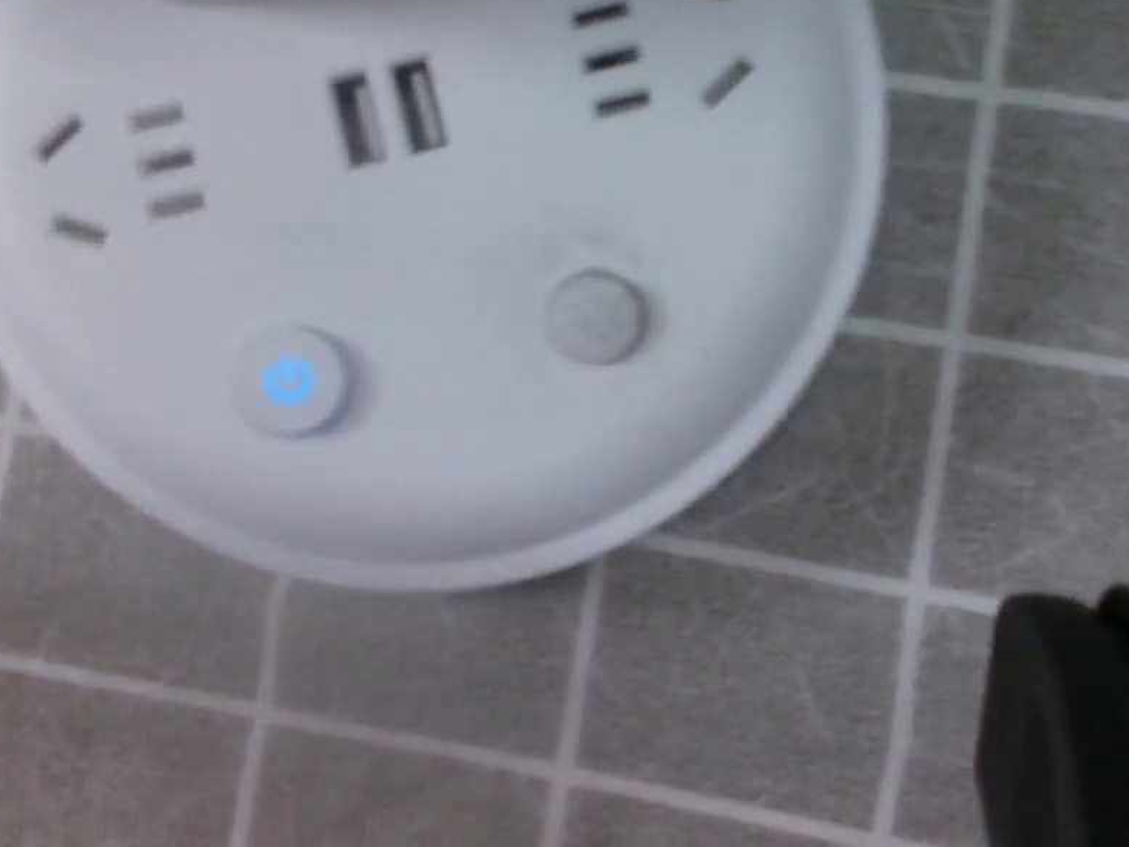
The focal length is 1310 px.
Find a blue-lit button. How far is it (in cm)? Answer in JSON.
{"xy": [291, 383], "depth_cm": 17.3}
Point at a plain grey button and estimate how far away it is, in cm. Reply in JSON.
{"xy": [594, 314], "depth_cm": 17.2}
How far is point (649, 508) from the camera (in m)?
0.17
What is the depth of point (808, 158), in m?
0.17
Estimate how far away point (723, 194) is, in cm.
17.3
